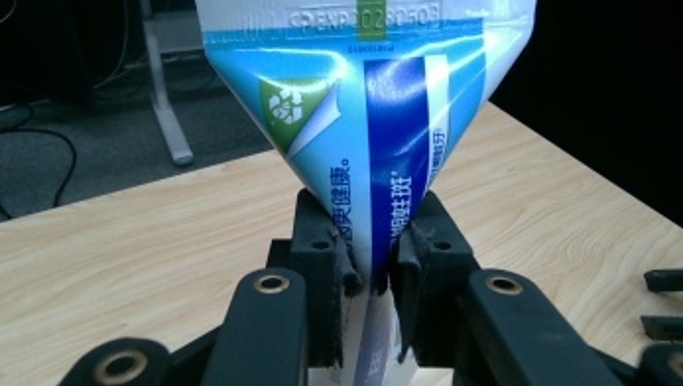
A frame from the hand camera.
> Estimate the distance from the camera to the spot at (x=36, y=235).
About 418mm.
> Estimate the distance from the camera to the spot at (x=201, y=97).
About 1803mm.
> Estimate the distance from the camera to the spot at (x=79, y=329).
About 354mm.
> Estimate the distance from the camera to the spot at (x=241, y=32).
About 84mm.
